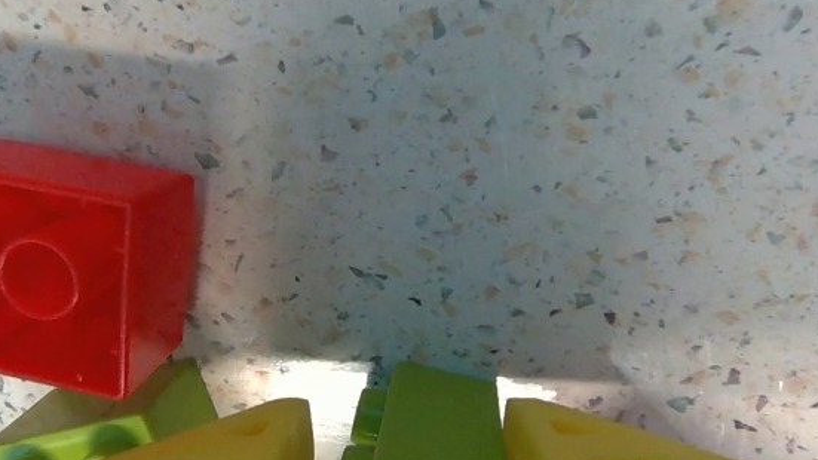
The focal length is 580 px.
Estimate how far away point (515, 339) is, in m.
0.103
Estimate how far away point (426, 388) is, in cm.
10.0
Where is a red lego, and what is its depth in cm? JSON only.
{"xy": [58, 253], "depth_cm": 8.2}
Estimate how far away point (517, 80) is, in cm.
9.2
